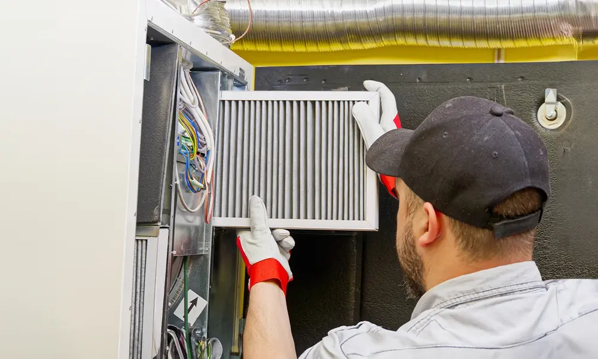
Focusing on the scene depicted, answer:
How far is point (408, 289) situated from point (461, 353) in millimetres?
311

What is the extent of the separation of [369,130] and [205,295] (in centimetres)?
61

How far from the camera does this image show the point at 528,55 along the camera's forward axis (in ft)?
6.07

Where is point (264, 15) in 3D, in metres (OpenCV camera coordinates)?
(-0.12, -0.55, 1.76)

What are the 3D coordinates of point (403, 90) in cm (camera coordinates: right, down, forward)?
(32, -27, 161)

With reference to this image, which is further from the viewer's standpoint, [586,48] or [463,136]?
[586,48]

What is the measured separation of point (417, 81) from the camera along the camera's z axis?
1606 mm

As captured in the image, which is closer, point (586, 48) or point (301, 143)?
point (301, 143)

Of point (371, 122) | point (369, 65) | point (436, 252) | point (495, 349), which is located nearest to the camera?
point (495, 349)

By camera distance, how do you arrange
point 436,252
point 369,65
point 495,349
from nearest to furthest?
point 495,349 → point 436,252 → point 369,65

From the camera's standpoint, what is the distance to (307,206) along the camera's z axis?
4.50 ft

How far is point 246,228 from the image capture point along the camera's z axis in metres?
1.42

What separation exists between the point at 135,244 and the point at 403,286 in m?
0.84

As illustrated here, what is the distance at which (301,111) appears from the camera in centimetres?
141

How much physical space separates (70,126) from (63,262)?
24 cm

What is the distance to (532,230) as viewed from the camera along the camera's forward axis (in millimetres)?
941

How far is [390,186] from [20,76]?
925 mm

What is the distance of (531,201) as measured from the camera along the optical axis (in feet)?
3.05

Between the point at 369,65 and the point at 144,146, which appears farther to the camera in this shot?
the point at 369,65

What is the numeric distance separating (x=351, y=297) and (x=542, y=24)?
1053mm

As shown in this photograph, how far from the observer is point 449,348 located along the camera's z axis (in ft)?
2.76

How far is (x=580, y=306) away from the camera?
89 cm

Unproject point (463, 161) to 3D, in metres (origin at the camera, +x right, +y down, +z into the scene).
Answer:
(0.29, -0.03, 0.92)
